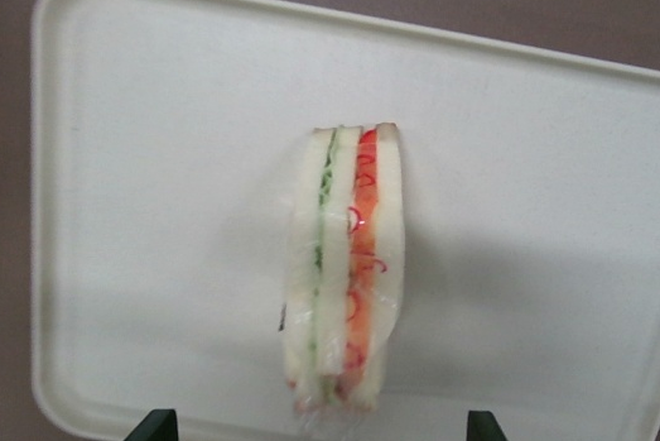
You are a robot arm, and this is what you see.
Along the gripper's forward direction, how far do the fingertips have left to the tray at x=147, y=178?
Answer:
The gripper's remaining advance to be level with the tray at x=147, y=178 is 12.4 centimeters.
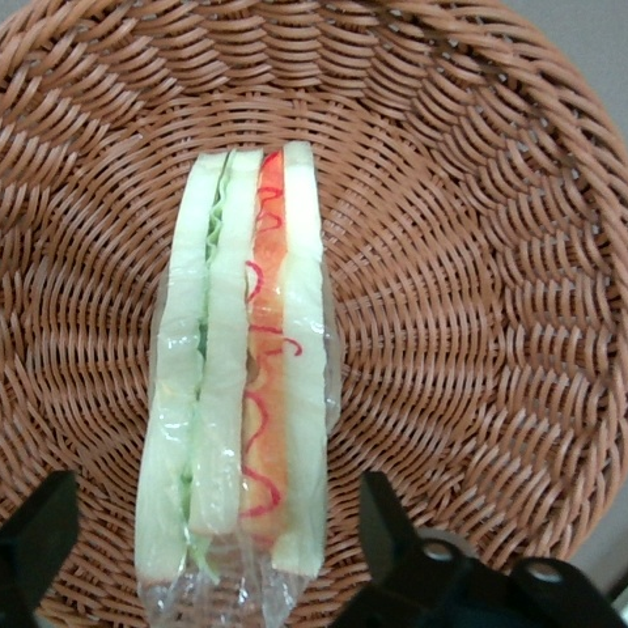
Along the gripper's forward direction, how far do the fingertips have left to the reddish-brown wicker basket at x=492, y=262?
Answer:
The gripper's remaining advance to be level with the reddish-brown wicker basket at x=492, y=262 is 6.9 centimeters.
